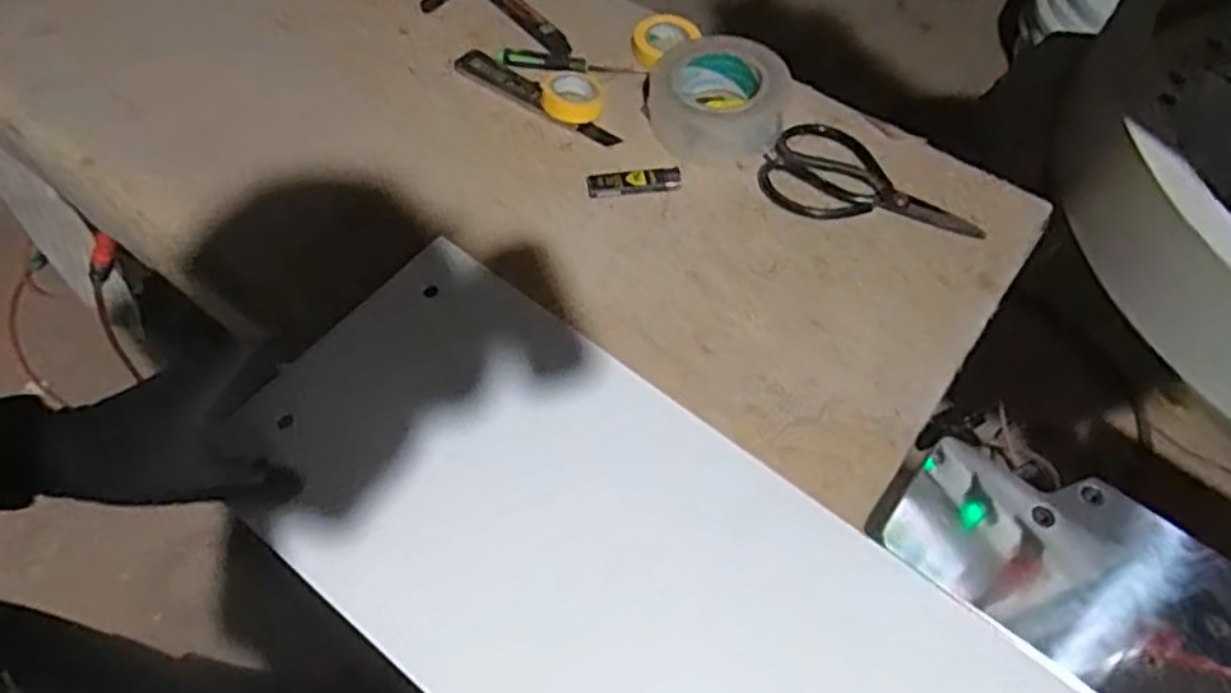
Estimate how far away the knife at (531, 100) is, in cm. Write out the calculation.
Edge pixels: (459, 56), (623, 141)
Actual span across the view: about 17.5 cm
Span in pixels = sqrt((623 - 459)^2 + (141 - 56)^2) = 185 px
Focal length: about 810 px
Depth = focal length * actual span / span in pixels = 810 * 17.5 / 185 = 76.6 cm
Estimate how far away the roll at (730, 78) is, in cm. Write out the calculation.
Edge pixels: (646, 99), (790, 99)
Actual span across the view: about 13.2 cm
Span in pixels = 790 - 646 = 144 px
Depth = focal length * actual span / span in pixels = 810 * 13.2 / 144 = 74.2 cm
